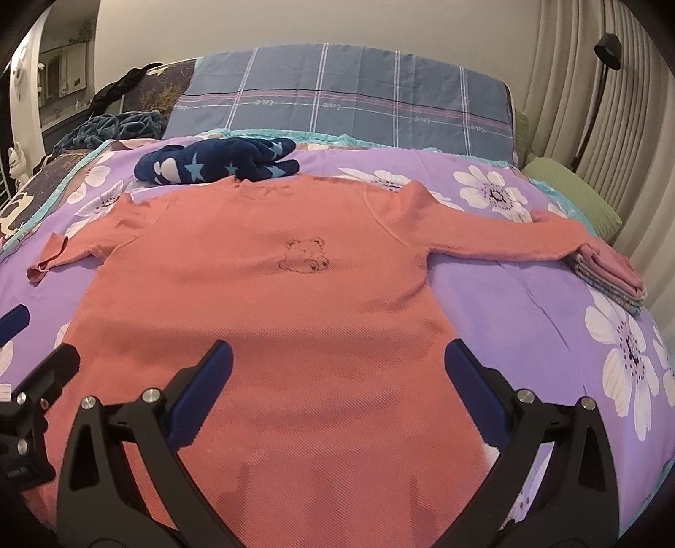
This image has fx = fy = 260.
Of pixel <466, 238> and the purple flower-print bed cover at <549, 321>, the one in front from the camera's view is the purple flower-print bed cover at <549, 321>.
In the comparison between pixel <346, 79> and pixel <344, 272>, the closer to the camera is pixel <344, 272>.
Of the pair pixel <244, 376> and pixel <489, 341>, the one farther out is pixel <489, 341>.
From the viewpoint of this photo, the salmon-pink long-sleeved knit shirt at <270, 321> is 20.4 centimetres away.
